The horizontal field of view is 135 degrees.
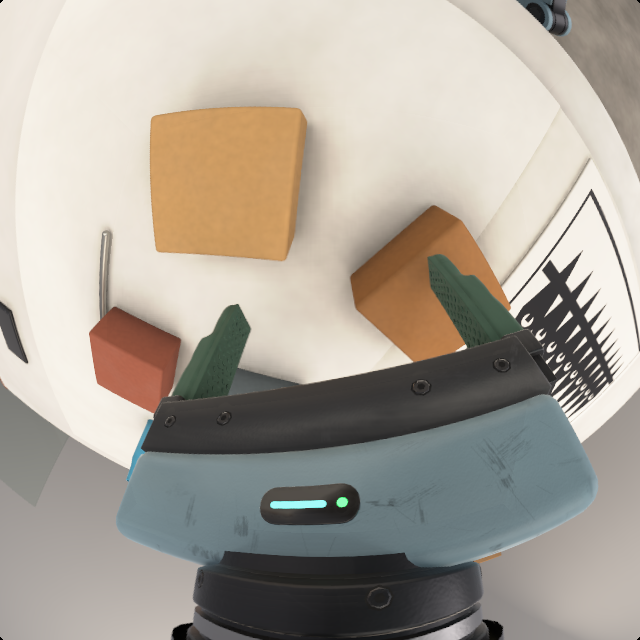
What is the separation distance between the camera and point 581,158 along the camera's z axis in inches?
5.36

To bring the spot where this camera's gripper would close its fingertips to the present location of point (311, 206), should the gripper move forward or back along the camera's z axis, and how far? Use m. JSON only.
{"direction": "forward", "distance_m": 0.033}

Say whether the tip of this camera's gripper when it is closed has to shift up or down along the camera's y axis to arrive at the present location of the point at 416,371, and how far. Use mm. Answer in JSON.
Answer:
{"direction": "down", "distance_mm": 27}

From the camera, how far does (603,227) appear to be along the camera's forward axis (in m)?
0.166

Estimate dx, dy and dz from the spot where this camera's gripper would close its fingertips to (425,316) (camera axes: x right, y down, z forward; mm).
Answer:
(65, 12, 26)

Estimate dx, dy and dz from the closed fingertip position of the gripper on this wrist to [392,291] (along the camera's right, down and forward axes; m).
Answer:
(0.039, -0.004, 0.016)

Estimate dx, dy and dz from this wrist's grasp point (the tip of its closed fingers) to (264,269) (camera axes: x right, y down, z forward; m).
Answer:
(-0.053, -0.026, 0.063)

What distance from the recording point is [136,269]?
0.698 feet

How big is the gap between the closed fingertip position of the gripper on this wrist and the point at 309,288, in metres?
0.075

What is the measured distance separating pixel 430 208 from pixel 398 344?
10.4cm

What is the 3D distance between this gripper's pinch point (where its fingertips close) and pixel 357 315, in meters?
0.091

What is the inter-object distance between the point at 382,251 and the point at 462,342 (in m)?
0.094

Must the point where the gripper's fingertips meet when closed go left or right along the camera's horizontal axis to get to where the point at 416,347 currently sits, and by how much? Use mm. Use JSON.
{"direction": "right", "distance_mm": 65}

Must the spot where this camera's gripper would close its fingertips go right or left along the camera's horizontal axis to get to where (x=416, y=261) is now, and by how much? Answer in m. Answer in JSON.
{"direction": "right", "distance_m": 0.051}

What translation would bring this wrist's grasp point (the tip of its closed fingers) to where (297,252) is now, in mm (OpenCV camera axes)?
(-25, -38, 54)

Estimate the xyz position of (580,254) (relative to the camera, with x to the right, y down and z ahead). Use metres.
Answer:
(0.277, -0.070, 0.188)

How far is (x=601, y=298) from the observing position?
0.215 m

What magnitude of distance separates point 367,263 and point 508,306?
11.6 centimetres

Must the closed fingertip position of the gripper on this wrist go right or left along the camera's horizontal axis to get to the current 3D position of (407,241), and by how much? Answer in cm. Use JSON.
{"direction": "right", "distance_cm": 5.3}

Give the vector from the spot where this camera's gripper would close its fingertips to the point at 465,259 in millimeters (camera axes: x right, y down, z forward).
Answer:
(85, -24, 1)
